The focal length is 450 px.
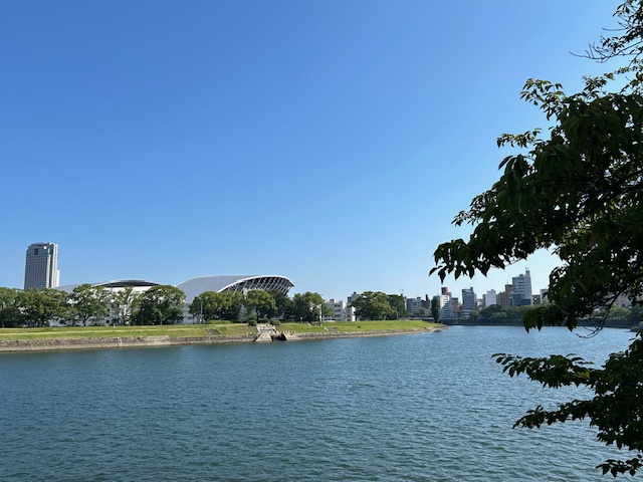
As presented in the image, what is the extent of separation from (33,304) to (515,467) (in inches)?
3223

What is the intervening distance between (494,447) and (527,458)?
137cm

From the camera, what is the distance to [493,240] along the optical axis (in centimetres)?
351

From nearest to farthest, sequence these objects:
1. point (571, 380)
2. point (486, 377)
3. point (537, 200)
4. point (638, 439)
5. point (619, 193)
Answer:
1. point (537, 200)
2. point (619, 193)
3. point (638, 439)
4. point (571, 380)
5. point (486, 377)

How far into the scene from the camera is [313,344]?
74.9 meters

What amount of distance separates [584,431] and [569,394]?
7675 millimetres

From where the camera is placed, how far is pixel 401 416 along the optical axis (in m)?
21.3

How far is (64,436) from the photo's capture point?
18750mm

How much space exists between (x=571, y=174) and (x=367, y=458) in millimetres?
14789

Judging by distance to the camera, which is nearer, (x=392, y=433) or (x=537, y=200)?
(x=537, y=200)

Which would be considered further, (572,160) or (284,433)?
(284,433)

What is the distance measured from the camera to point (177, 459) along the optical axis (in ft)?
51.8

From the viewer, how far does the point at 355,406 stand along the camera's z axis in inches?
934

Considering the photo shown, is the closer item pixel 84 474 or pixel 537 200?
pixel 537 200

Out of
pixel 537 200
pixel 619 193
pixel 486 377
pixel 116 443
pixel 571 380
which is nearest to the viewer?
pixel 537 200

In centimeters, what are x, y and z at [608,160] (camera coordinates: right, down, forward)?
(214, -60, 334)

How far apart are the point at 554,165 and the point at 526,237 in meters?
1.22

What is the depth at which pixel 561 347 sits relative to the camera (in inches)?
2391

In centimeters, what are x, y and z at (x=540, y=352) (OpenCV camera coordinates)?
(2614, 1340, 5344)

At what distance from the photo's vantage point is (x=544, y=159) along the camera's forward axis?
2.79 metres

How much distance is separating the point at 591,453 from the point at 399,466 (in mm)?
7132

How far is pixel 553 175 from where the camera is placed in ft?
10.00

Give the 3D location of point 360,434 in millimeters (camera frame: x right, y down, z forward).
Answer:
(1599, 7996, 18469)
